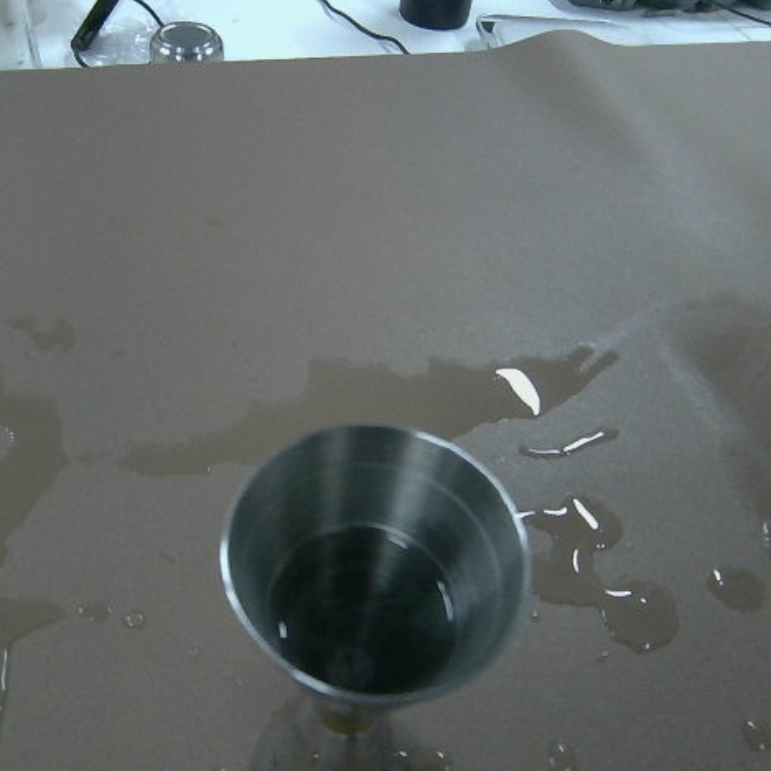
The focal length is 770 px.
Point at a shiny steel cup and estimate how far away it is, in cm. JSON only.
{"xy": [376, 549], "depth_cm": 15.2}
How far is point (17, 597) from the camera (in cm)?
22.9
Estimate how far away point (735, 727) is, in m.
0.218
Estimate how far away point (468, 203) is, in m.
0.380
